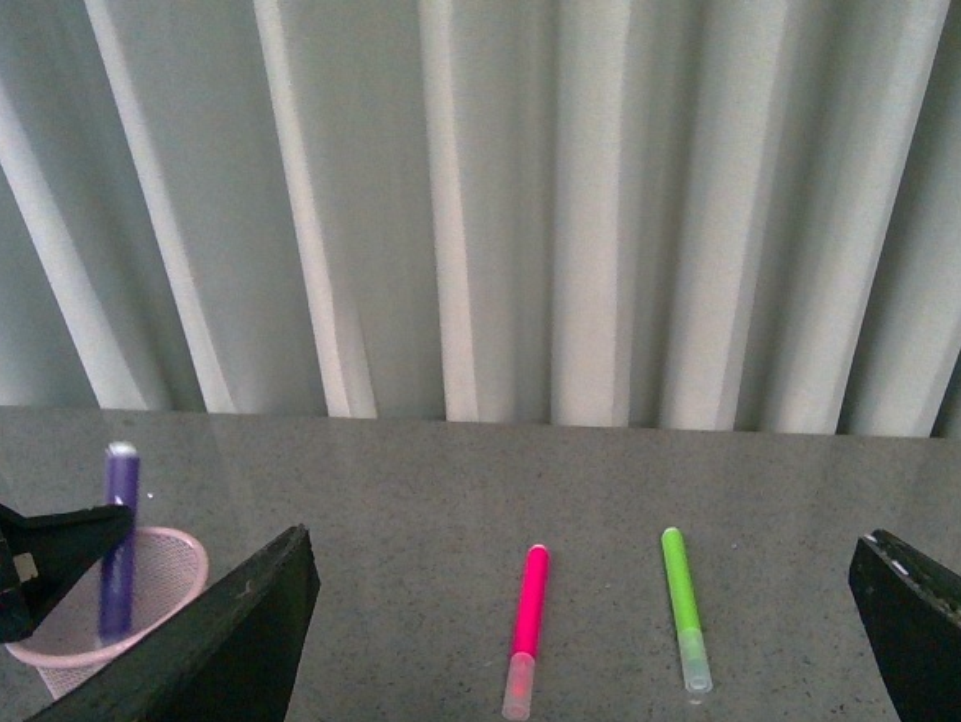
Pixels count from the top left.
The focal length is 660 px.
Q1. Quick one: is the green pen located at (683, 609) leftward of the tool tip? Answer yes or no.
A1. no

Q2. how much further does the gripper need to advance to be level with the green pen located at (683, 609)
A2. 225 millimetres

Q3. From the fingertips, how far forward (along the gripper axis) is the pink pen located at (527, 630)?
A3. 206 millimetres

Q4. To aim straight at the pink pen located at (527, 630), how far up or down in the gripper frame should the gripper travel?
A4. down: 259 millimetres

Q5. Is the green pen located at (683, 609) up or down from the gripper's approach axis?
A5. down

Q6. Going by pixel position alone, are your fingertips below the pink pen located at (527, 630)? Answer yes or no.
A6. no

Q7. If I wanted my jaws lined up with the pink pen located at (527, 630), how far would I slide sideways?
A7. left: 4 millimetres

